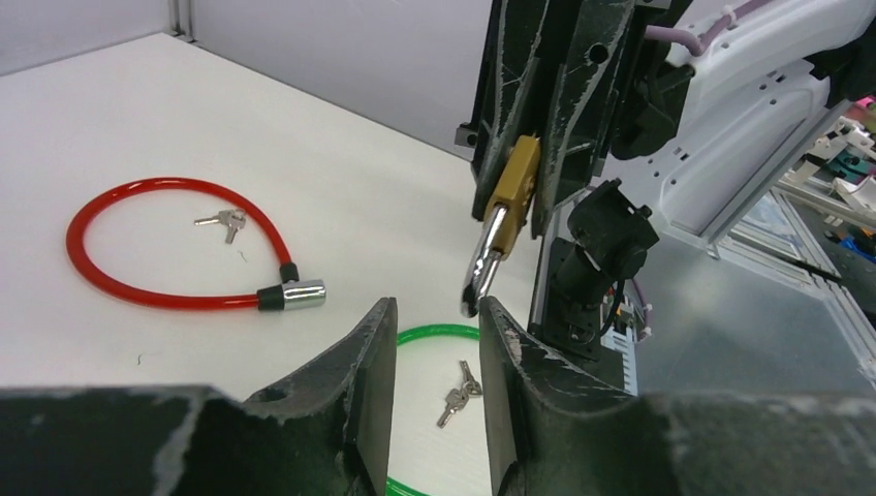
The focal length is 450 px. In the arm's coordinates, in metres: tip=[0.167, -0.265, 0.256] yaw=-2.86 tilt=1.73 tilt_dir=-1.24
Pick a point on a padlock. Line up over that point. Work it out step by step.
Padlock: pixel (512, 190)
Where the gripper would land: below the image
Offset right in the image ≈ 0.016 m
Offset up in the image ≈ 0.026 m
Image right, in the arm's axes = (cos(yaw), sin(yaw)) = (cos(-2.86), sin(-2.86)) = (-0.961, -0.278)
Image up, in the arm's axes = (-sin(yaw), cos(yaw)) = (0.278, -0.961)
Move = offset right · image right + offset up · image up = 0.016 · (-0.961, -0.278) + 0.026 · (0.278, -0.961) = (-0.008, -0.029) m
New position = tip + move = (0.167, -0.265) + (-0.008, -0.029) = (0.159, -0.294) m
Distance to move = √((-0.008)² + (-0.029)²) = 0.030 m
Lined up to begin with (within 0.02 m)? 0.030 ≥ 0.02, so no
